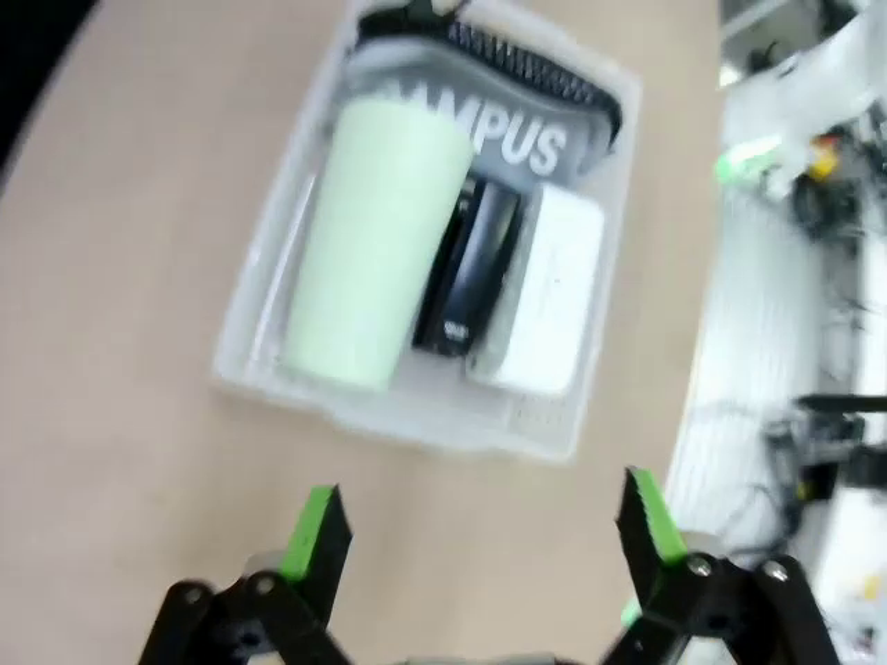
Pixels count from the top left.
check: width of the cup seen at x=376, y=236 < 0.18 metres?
Yes
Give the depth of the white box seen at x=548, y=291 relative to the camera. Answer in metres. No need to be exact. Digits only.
0.31
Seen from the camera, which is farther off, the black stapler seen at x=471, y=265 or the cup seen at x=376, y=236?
black stapler
